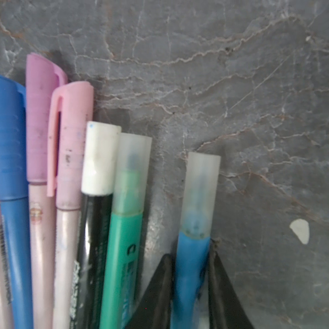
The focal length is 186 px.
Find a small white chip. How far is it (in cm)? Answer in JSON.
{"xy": [299, 231], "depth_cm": 9.3}
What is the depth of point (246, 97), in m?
0.092
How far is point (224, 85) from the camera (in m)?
0.092
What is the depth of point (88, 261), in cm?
8.9
